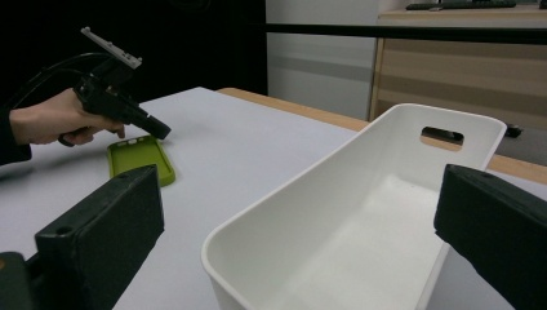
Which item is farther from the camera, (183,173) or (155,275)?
(183,173)

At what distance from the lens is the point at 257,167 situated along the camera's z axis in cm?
38.5

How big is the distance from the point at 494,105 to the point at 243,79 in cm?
120.1

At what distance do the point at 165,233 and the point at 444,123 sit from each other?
0.994 ft

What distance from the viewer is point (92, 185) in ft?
1.193

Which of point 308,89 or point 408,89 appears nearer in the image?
point 408,89

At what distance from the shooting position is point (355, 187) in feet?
0.901

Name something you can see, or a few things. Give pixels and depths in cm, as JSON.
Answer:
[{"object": "tray", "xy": [310, 175], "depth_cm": 20.0}, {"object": "case", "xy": [138, 158], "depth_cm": 42.1}]

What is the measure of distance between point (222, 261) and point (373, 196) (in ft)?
0.685

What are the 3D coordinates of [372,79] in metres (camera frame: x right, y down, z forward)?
(0.521, -0.395, 1.467)

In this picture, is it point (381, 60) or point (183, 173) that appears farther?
point (381, 60)

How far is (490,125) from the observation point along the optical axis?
253mm

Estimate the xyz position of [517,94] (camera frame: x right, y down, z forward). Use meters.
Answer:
(0.975, -0.238, 1.107)

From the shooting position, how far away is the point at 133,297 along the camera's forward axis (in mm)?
220

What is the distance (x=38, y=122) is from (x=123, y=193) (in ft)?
1.324

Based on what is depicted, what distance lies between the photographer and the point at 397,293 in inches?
8.32

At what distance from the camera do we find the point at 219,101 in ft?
2.130

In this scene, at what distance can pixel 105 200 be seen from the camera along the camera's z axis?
67mm
